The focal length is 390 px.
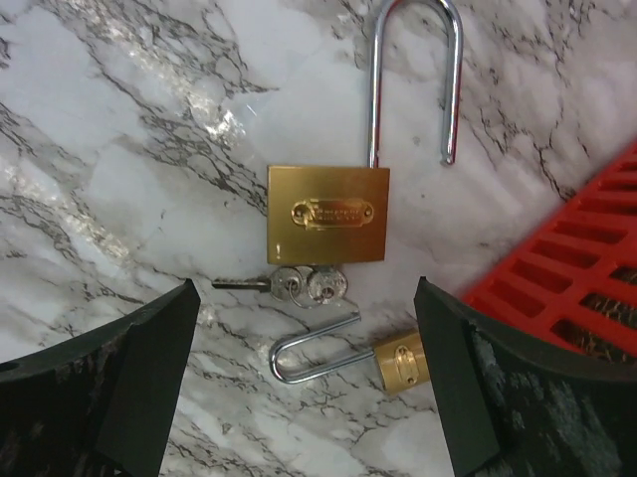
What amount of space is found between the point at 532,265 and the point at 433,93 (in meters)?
0.094

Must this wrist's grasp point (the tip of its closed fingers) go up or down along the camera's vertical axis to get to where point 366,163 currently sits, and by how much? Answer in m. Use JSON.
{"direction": "up", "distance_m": 0.057}

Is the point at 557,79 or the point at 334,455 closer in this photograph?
the point at 557,79

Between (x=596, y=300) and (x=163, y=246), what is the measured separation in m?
0.180

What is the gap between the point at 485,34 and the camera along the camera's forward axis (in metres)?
0.187

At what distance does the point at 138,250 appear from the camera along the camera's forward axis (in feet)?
0.595

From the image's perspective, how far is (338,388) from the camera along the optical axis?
215mm

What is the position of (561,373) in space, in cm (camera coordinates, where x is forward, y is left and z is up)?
(6.2, -3.9, -2.1)

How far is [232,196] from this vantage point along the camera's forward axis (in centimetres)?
18.3

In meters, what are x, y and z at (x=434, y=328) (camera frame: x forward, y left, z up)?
(0.125, -0.036, -0.028)

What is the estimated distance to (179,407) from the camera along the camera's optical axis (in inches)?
7.93

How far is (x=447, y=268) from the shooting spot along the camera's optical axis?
0.210m

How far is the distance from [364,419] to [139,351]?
0.158 m

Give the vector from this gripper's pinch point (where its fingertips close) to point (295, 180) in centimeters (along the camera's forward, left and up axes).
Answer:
(2.3, 0.5, 4.6)

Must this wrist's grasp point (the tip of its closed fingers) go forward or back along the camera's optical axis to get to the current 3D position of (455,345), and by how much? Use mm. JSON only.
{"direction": "back", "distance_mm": 44}

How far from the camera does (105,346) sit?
0.087m

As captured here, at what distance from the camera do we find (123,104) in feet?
0.549

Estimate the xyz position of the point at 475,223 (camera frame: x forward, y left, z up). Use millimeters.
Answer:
(207, -82, 9)

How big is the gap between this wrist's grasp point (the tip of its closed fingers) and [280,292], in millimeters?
49

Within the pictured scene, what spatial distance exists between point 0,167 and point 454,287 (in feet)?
0.729

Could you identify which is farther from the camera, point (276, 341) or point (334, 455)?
point (334, 455)

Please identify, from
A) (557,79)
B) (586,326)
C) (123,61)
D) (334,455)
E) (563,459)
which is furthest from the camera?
(334,455)

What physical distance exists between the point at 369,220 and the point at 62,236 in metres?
0.140

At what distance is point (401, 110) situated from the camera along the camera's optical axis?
18.8cm

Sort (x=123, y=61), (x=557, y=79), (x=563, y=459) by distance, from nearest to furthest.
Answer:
(x=563, y=459)
(x=123, y=61)
(x=557, y=79)

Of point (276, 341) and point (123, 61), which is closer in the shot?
point (123, 61)

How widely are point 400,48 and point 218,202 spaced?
112 millimetres
